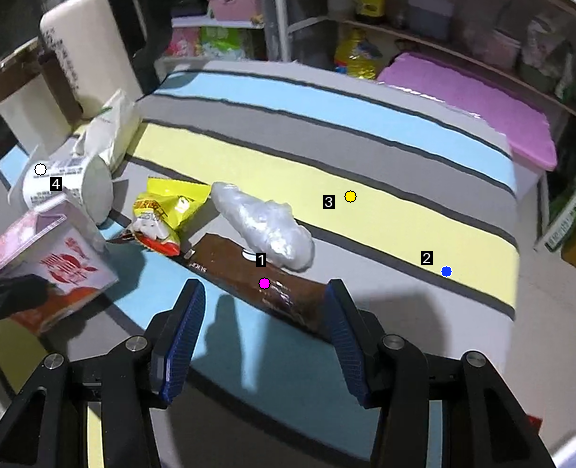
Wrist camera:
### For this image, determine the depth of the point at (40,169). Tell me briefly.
About 0.145 meters.

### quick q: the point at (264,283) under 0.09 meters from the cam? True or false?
False.

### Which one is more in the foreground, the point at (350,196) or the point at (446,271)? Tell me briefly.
The point at (446,271), I think.

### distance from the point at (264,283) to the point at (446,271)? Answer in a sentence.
It's about 0.102 meters.

